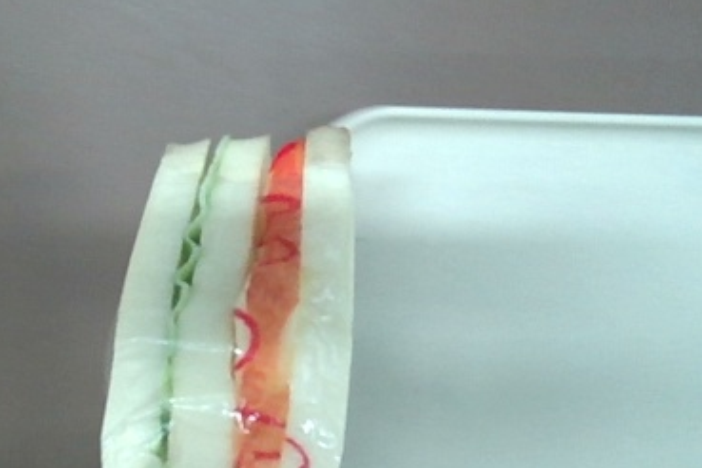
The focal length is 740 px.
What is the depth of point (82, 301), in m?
0.286
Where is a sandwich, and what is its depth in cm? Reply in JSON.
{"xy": [229, 387], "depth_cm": 13.7}
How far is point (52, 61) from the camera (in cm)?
26.2
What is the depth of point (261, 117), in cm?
26.6
